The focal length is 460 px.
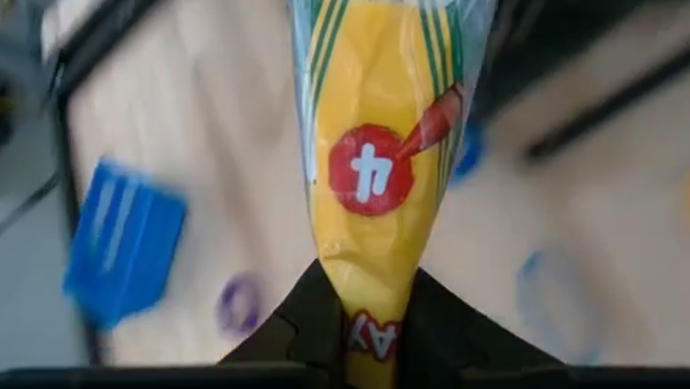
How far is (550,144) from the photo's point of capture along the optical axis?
315mm

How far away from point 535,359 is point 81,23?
0.746 metres

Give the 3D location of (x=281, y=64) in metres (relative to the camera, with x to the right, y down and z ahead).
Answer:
(-0.062, -0.127, 0.449)

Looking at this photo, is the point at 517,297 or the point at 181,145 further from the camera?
the point at 181,145

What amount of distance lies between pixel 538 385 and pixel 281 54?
1.460ft

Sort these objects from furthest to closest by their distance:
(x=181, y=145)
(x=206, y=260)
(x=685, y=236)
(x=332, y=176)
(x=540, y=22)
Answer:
1. (x=181, y=145)
2. (x=206, y=260)
3. (x=540, y=22)
4. (x=685, y=236)
5. (x=332, y=176)

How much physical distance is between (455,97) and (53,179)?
2.659m

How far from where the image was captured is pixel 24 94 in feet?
8.317

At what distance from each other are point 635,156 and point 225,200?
350mm

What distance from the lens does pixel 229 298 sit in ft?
1.458

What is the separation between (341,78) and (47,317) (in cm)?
259.9

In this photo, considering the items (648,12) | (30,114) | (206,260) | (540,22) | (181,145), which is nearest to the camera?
(648,12)

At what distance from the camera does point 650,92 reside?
290mm

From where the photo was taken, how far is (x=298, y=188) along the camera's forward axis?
1.375 feet

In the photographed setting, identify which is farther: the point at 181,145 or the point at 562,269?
the point at 181,145

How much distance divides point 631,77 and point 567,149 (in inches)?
2.23

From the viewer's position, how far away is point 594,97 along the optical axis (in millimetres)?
305

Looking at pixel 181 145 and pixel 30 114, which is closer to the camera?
pixel 181 145

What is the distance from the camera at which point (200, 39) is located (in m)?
0.518

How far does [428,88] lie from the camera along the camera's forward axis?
72 millimetres

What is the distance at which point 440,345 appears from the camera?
0.214 feet

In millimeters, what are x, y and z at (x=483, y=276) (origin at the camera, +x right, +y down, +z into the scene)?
(96, 57, 326)

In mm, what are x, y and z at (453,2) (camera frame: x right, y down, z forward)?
(17, -30, 72)
